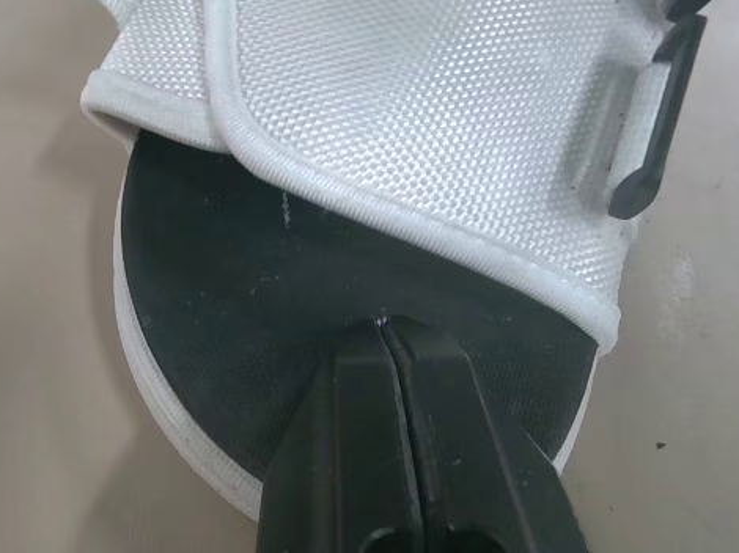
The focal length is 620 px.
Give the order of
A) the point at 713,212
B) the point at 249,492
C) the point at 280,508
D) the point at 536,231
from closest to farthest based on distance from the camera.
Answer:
the point at 280,508 → the point at 249,492 → the point at 536,231 → the point at 713,212

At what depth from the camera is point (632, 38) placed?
0.127 m

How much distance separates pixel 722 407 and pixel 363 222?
88mm

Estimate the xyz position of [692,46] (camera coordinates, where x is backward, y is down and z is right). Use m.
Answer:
(-0.121, -0.043, 0.060)

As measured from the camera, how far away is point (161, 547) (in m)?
0.097

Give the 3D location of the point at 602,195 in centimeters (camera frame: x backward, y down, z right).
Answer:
(-11.6, -1.5, 4.2)

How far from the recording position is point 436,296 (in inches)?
4.12

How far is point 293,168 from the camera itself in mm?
101

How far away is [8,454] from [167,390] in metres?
0.036

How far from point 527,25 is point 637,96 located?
0.079 ft

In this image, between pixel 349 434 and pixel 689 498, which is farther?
pixel 689 498

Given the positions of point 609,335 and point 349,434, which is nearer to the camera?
point 349,434

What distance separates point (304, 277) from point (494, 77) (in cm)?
5.1

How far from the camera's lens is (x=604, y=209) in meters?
0.115

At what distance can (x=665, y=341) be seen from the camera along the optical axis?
0.141 metres

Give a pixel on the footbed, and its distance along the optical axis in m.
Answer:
(236, 299), 0.099 m

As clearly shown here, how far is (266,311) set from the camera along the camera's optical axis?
98 millimetres

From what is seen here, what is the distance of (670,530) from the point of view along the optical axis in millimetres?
112
